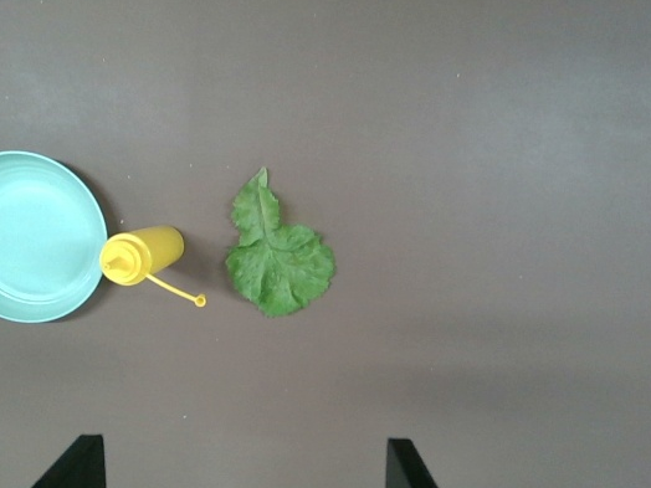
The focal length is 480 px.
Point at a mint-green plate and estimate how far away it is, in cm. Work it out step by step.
Pixel: (16, 235)
Edge pixels: (8, 319), (33, 153)
Span in the image = sqrt((33 - 8)^2 + (319 - 153)^2) = 168 px
Real span ≈ 19.8 cm
Depth = focal length * real span / span in the image = 480 * 19.8 / 168 = 56.6 cm
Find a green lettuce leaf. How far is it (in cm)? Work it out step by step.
Pixel: (280, 252)
Edge pixels: (232, 206), (310, 302)
Span in the image = sqrt((310 - 232)^2 + (302 - 206)^2) = 124 px
Real span ≈ 14.5 cm
Depth = focal length * real span / span in the image = 480 * 14.5 / 124 = 56.1 cm
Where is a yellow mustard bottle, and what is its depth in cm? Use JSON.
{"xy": [139, 255], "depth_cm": 42.6}
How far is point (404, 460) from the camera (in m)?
0.131
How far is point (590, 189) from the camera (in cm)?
55.0
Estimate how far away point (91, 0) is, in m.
0.527
